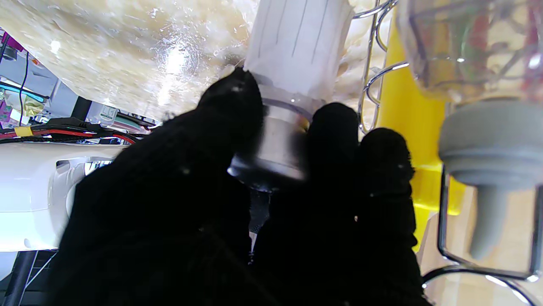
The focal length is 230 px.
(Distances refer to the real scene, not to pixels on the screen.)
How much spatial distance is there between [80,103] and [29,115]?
800mm

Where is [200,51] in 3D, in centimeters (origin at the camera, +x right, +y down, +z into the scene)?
(-8.2, -12.7, 27.9)

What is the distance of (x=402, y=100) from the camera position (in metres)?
0.12

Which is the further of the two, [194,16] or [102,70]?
[102,70]

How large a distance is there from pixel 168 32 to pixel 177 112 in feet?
1.16

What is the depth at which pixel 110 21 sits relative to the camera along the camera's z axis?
26.0 centimetres

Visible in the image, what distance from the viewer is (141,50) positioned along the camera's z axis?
31.4cm

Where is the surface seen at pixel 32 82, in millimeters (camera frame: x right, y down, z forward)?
(-1270, -397, 1219)

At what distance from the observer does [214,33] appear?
9.53 inches

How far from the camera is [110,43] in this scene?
31.3 cm

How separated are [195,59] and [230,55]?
0.195ft

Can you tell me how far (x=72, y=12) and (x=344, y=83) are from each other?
326 millimetres

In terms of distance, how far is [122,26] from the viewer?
10.53 inches

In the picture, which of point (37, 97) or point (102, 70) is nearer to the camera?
point (102, 70)

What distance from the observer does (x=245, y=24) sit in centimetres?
21.8

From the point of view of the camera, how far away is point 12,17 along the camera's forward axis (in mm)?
300

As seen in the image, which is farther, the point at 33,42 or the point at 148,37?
the point at 33,42
